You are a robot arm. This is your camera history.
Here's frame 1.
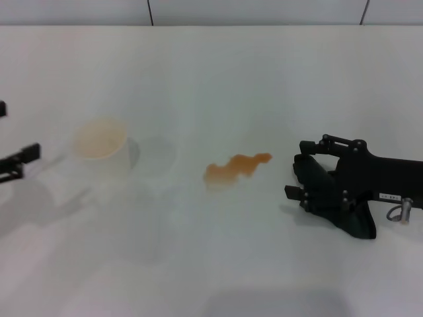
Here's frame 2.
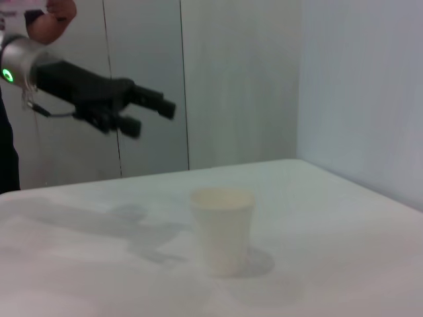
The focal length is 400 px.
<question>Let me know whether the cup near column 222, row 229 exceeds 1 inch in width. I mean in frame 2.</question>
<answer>yes</answer>
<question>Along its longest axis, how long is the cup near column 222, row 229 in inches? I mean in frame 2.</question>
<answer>3.8</answer>
